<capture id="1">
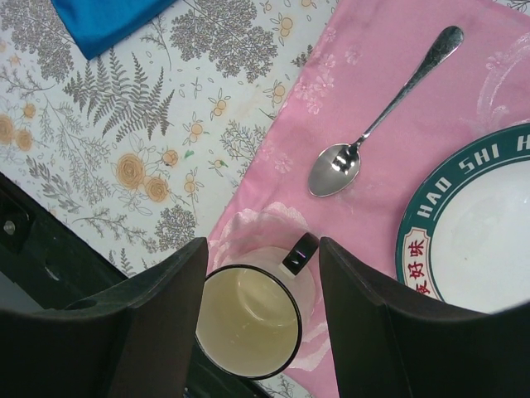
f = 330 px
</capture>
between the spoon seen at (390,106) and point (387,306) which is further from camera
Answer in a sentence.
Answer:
Out of the spoon seen at (390,106) and point (387,306), the one further from the camera is the spoon seen at (390,106).
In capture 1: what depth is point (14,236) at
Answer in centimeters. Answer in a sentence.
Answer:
The estimated depth of point (14,236) from the camera is 43.8 cm.
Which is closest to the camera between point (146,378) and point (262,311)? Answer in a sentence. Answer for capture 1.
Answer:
For point (146,378) versus point (262,311), closer to the camera is point (146,378).
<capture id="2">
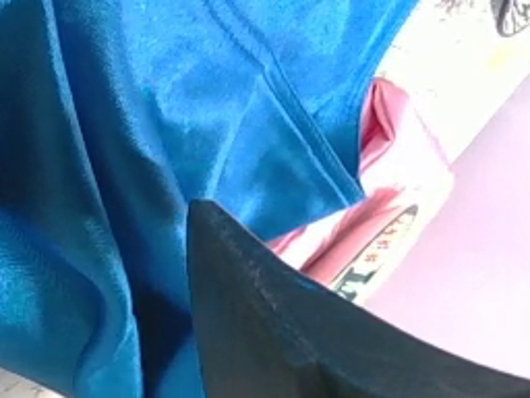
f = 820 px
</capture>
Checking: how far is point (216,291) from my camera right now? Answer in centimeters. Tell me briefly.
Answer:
Measured from the camera, point (216,291) is 11.4 cm away.
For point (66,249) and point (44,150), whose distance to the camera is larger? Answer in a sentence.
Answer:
Of the pair point (66,249) and point (44,150), the one farther out is point (66,249).
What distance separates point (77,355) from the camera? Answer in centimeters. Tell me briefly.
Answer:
Measured from the camera, point (77,355) is 19.8 cm away.
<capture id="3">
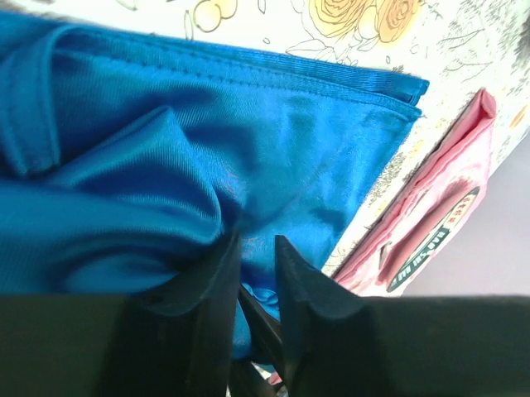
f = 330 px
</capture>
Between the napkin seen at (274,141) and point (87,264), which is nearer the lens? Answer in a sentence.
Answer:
Looking at point (87,264) and the napkin seen at (274,141), the camera sits closer to point (87,264).
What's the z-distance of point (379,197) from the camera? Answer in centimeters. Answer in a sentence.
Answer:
Seen from the camera, point (379,197) lies at a depth of 26.6 cm.
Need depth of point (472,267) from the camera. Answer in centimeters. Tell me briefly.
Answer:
The range from the camera to point (472,267) is 70.1 cm.
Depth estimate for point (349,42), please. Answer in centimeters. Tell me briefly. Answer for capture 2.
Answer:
The camera depth at point (349,42) is 28.9 cm.
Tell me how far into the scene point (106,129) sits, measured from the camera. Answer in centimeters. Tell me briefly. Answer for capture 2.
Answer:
Point (106,129) lies at roughly 14.8 cm from the camera.
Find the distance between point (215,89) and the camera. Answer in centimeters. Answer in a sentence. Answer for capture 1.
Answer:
Relative to the camera, point (215,89) sits at a depth of 32.5 cm.
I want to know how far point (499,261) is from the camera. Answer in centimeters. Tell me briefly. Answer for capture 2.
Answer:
The camera depth at point (499,261) is 87.4 cm.
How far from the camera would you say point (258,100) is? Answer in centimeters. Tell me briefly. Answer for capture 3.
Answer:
From the lens, point (258,100) is about 11.0 cm away.
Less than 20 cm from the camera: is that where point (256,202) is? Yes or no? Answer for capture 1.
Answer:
no
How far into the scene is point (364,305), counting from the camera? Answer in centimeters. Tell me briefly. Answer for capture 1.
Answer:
In camera coordinates, point (364,305) has a depth of 8.0 cm.
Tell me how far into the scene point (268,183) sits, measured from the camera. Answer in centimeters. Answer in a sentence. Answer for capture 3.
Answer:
Seen from the camera, point (268,183) lies at a depth of 14.5 cm.
